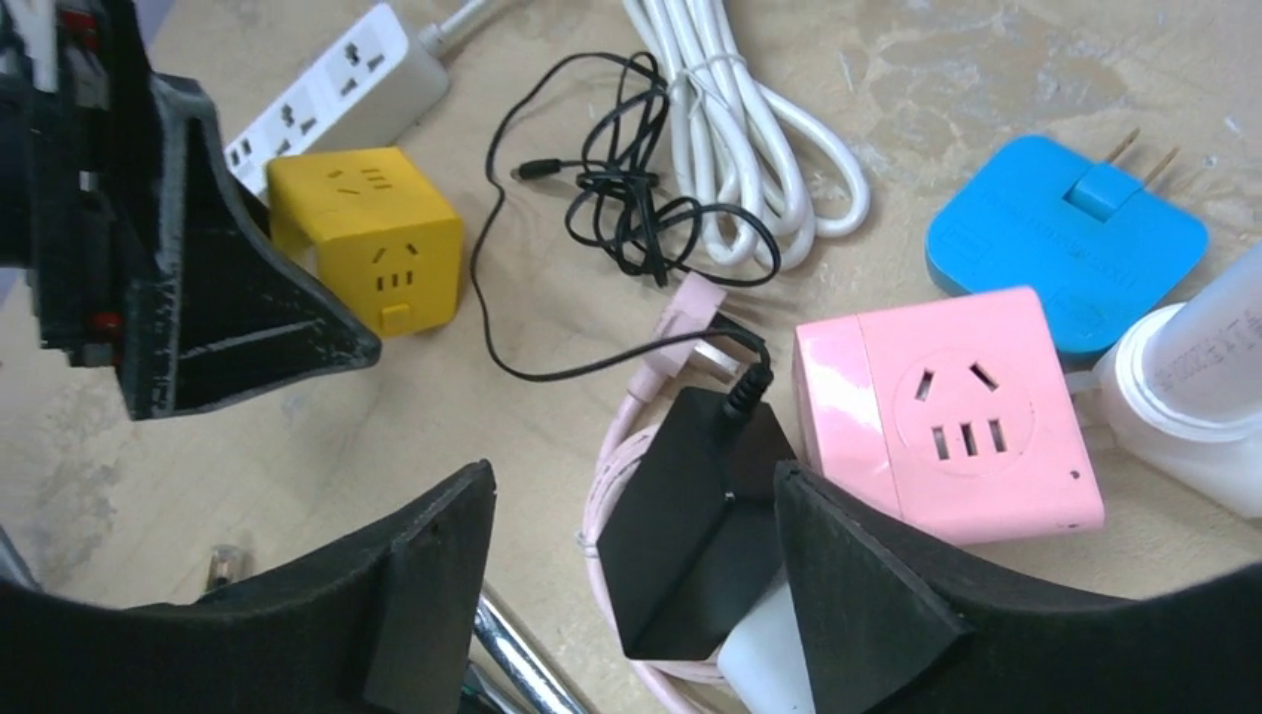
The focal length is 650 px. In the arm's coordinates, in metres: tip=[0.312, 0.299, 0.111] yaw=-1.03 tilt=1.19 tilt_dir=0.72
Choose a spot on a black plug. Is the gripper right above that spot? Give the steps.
Black plug: at (685, 543)
Spot straight below the gripper: (681, 496)
Gap right in the picture ≈ 0.001 m
Gap up in the picture ≈ -0.012 m
Picture right, in the arm's axes = (cos(yaw), sin(yaw)) = (cos(-1.03), sin(-1.03)) = (0.515, -0.857)
Picture up, in the arm's axes = (-sin(yaw), cos(yaw)) = (0.857, 0.515)
Move = gap right × picture right + gap up × picture up = 0.001 × (0.515, -0.857) + (-0.012) × (0.857, 0.515) = (-0.010, -0.007) m
Goal = tip + move = (0.312, 0.299) + (-0.010, -0.007) = (0.302, 0.292) m
Distance to move = √((-0.010)² + (-0.007)²) = 0.012 m
Lined up (within 0.02 m)? 0.012 < 0.02, so yes
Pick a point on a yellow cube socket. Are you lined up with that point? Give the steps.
Yellow cube socket: at (360, 211)
Spot straight below the gripper: (681, 496)
Gap right in the picture ≈ -0.124 m
Gap up in the picture ≈ 0.114 m
Picture right, in the arm's axes = (cos(yaw), sin(yaw)) = (cos(-1.03), sin(-1.03)) = (0.515, -0.857)
Picture up, in the arm's axes = (-sin(yaw), cos(yaw)) = (0.857, 0.515)
Move = gap right × picture right + gap up × picture up = -0.124 × (0.515, -0.857) + 0.114 × (0.857, 0.515) = (0.034, 0.165) m
Goal = tip + move = (0.312, 0.299) + (0.034, 0.165) = (0.346, 0.464) m
Distance to move = √(0.034² + 0.165²) = 0.168 m
Lined up (within 0.02 m)? 0.168 ≥ 0.02, so no
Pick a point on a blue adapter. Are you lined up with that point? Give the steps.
Blue adapter: at (1054, 223)
Spot straight below the gripper: (681, 496)
Gap right in the picture ≈ 0.108 m
Gap up in the picture ≈ 0.080 m
Picture right, in the arm's axes = (cos(yaw), sin(yaw)) = (cos(-1.03), sin(-1.03)) = (0.515, -0.857)
Picture up, in the arm's axes = (-sin(yaw), cos(yaw)) = (0.857, 0.515)
Move = gap right × picture right + gap up × picture up = 0.108 × (0.515, -0.857) + 0.080 × (0.857, 0.515) = (0.124, -0.051) m
Goal = tip + move = (0.312, 0.299) + (0.124, -0.051) = (0.436, 0.248) m
Distance to move = √(0.124² + (-0.051)²) = 0.134 m
Lined up (within 0.02 m)? 0.134 ≥ 0.02, so no
